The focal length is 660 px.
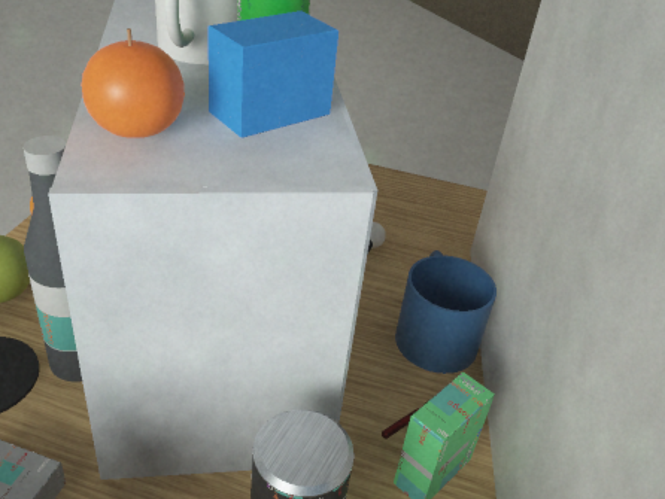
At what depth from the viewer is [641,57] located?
38.3 cm

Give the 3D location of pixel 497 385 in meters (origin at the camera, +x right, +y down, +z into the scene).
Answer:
(0.148, 0.122, 0.607)

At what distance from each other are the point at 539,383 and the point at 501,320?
5.42 inches

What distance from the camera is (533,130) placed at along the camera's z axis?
0.605 m

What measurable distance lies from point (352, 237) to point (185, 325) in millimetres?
128

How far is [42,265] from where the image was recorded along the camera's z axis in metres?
0.523

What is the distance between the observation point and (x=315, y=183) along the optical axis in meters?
0.402

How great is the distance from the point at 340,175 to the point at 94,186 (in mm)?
147

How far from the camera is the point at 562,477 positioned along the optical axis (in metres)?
0.418

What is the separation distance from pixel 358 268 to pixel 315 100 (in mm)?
123

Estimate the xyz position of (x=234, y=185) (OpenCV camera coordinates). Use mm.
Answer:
(-58, -38, 392)

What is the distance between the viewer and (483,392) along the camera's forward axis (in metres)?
0.531

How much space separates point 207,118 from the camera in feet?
1.495

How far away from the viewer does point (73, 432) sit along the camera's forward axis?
56.4 centimetres

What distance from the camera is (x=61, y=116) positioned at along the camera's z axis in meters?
2.570

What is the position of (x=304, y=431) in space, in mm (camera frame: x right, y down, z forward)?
(-19, 120, 443)
